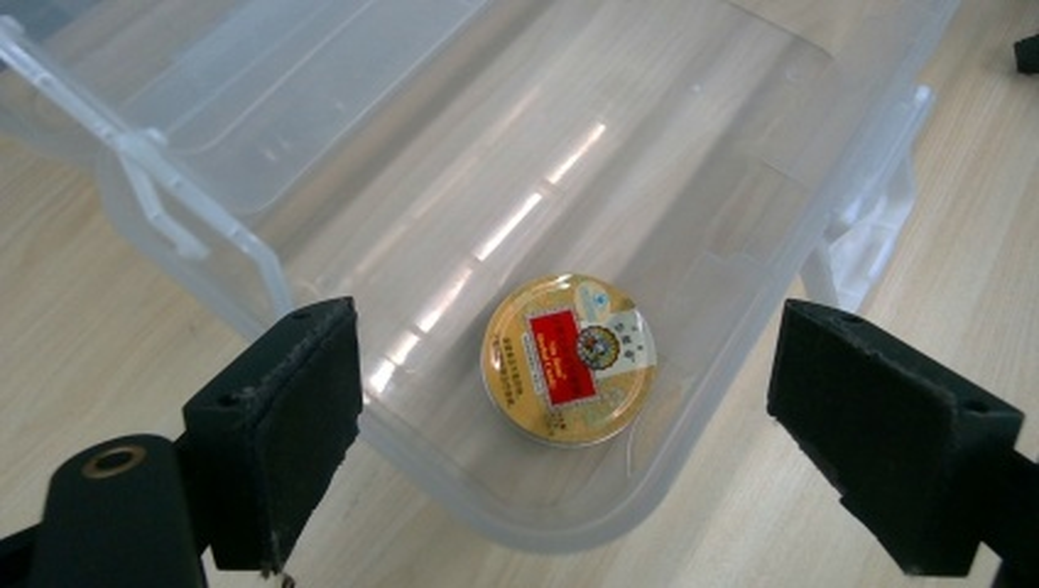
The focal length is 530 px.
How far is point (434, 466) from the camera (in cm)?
22.2
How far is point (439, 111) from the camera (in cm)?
28.8
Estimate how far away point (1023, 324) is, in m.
0.249
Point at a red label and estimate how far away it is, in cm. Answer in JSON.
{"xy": [569, 361], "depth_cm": 21.2}
